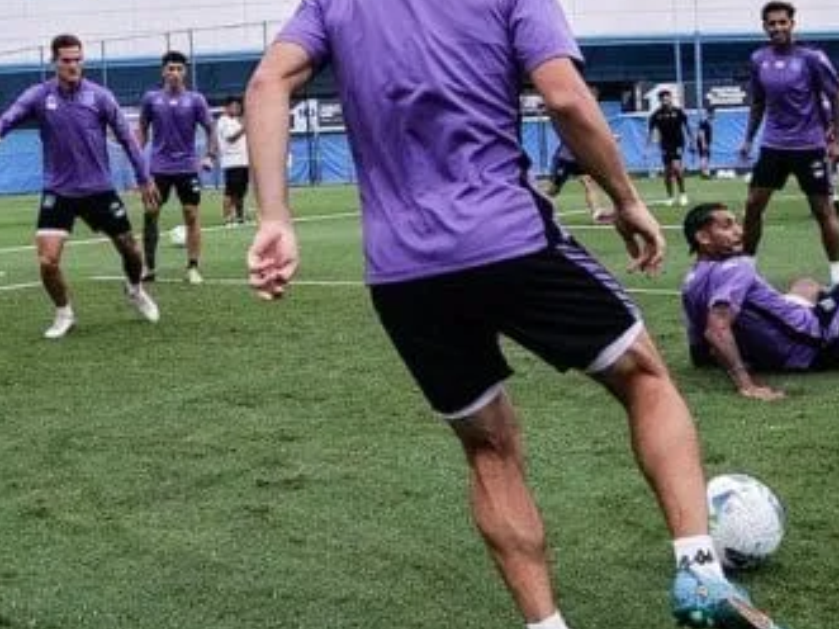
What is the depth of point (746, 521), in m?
4.449
